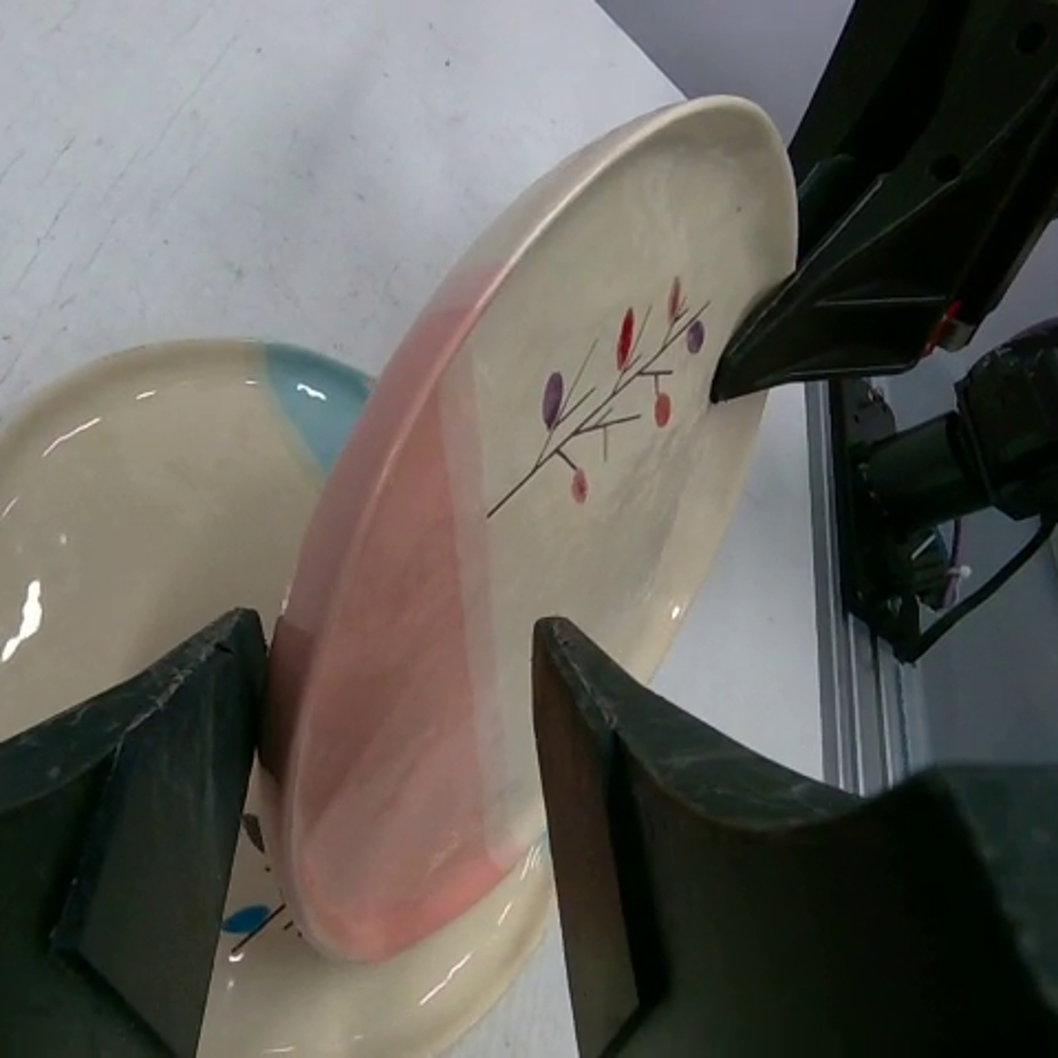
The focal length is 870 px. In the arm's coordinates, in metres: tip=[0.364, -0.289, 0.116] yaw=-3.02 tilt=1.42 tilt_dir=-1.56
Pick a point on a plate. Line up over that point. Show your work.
Plate: pixel (543, 463)
Where the gripper would land: (384, 639)
Gap right in the image ≈ 0.029 m
Gap up in the image ≈ 0.041 m
Image right, in the arm's axes = (cos(yaw), sin(yaw)) = (cos(-3.02), sin(-3.02)) = (-0.993, -0.121)
Image up, in the arm's axes = (-sin(yaw), cos(yaw)) = (0.121, -0.993)
Move = gap right · image right + gap up · image up = 0.029 · (-0.993, -0.121) + 0.041 · (0.121, -0.993) = (-0.024, -0.044) m
Target = tip + move = (0.364, -0.289) + (-0.024, -0.044) = (0.340, -0.333) m
Distance to move = √((-0.024)² + (-0.044)²) = 0.050 m
Lined up already (within 0.02 m)? 0.050 ≥ 0.02, so no
